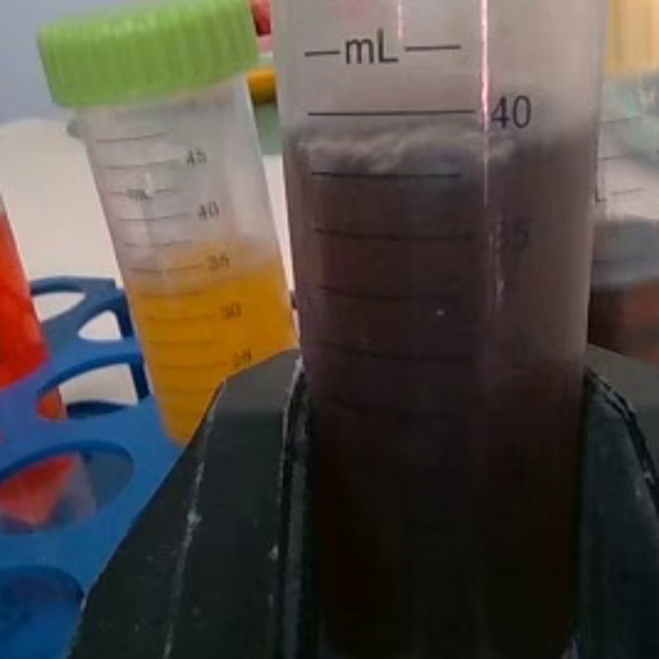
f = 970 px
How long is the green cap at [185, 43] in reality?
That's around 3.3 cm.
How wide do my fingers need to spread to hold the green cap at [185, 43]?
About 1.5 cm.
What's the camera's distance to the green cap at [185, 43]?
I'd say 14.6 cm.
